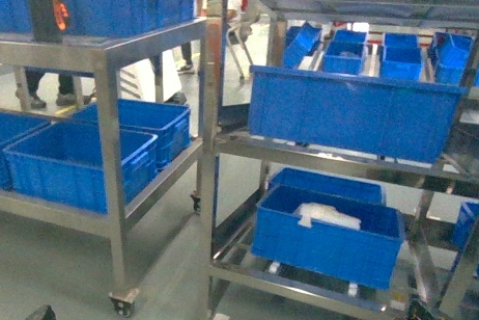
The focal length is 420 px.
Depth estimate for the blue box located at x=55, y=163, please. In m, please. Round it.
That's 1.32 m.
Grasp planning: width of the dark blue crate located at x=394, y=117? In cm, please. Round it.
It's about 17 cm across.
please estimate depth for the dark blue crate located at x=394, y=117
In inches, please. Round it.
Approximately 38 in.
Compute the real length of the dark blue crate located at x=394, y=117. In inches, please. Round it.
It's 18 in long.
